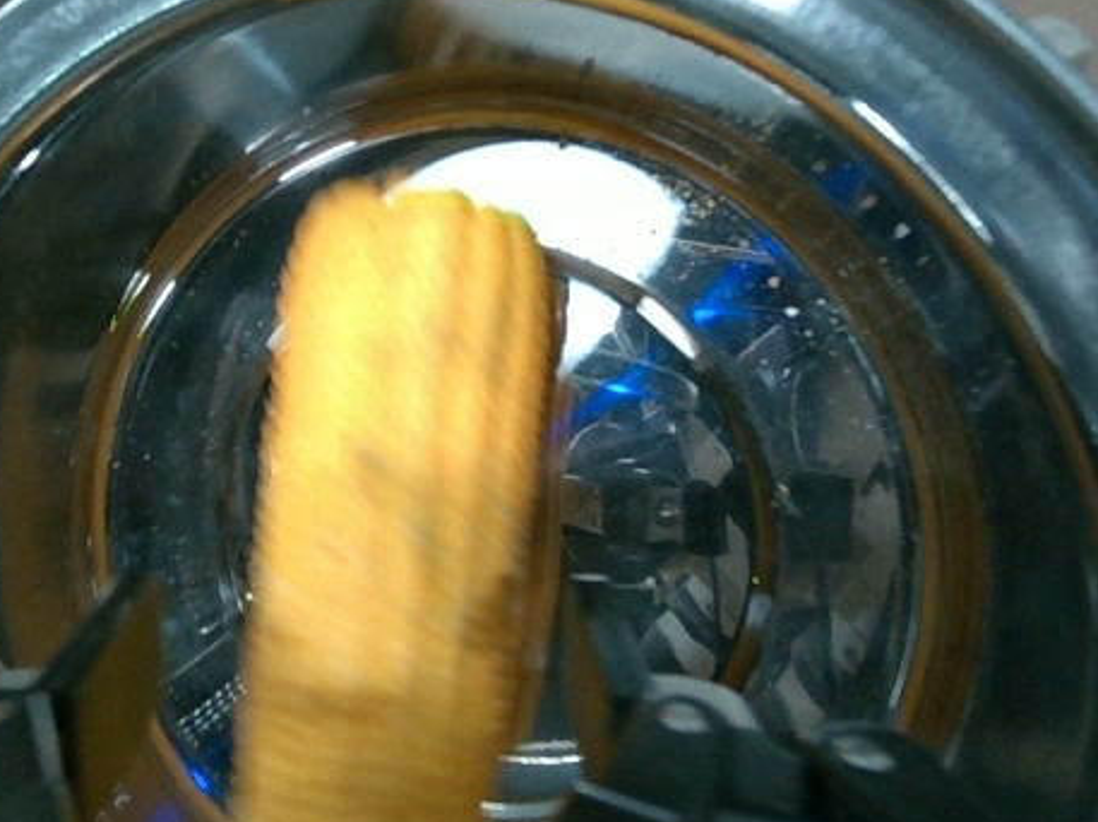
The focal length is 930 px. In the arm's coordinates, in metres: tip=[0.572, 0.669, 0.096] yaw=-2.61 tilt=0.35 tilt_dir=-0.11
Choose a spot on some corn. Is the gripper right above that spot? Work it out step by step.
Corn: at (395, 587)
Spot straight below the gripper: (370, 618)
Gap right in the picture ≈ 0.009 m
Gap up in the picture ≈ 0.010 m
Picture right, in the arm's axes = (cos(yaw), sin(yaw)) = (cos(-2.61), sin(-2.61)) = (-0.862, -0.507)
Picture up, in the arm's axes = (-sin(yaw), cos(yaw)) = (0.507, -0.862)
Move = gap right · picture right + gap up · picture up = 0.009 · (-0.862, -0.507) + 0.010 · (0.507, -0.862) = (-0.003, -0.013) m
Target = tip + move = (0.572, 0.669) + (-0.003, -0.013) = (0.569, 0.656) m
Distance to move = √((-0.003)² + (-0.013)²) = 0.013 m
Lined up (within 0.02 m)? 0.013 < 0.02, so yes
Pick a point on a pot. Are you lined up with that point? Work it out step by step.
Pot: at (875, 263)
Spot straight below the gripper: (370, 618)
Gap right in the picture ≈ 0.087 m
Gap up in the picture ≈ 0.060 m
Picture right, in the arm's axes = (cos(yaw), sin(yaw)) = (cos(-2.61), sin(-2.61)) = (-0.862, -0.507)
Picture up, in the arm's axes = (-sin(yaw), cos(yaw)) = (0.507, -0.862)
Move = gap right · picture right + gap up · picture up = 0.087 · (-0.862, -0.507) + 0.060 · (0.507, -0.862) = (-0.045, -0.096) m
Target = tip + move = (0.572, 0.669) + (-0.045, -0.096) = (0.527, 0.573) m
Distance to move = √((-0.045)² + (-0.096)²) = 0.106 m
Lined up (within 0.02 m)? 0.106 ≥ 0.02, so no
